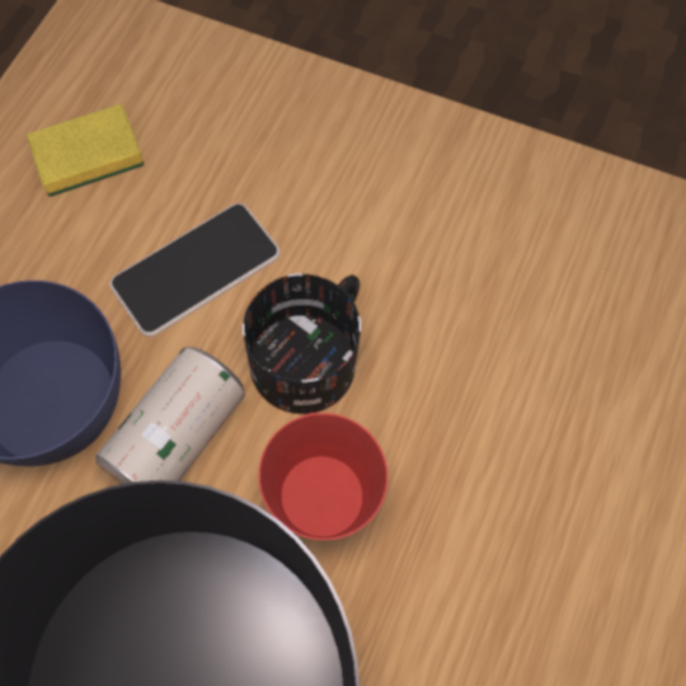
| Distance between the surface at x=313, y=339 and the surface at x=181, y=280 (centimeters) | 13.4 centimeters |
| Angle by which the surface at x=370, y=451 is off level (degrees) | 79 deg |
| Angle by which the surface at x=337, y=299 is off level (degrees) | 90 deg |
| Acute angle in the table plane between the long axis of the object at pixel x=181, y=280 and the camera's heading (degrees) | 49 deg |
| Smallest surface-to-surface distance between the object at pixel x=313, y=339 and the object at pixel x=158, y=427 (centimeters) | 1.2 centimeters |
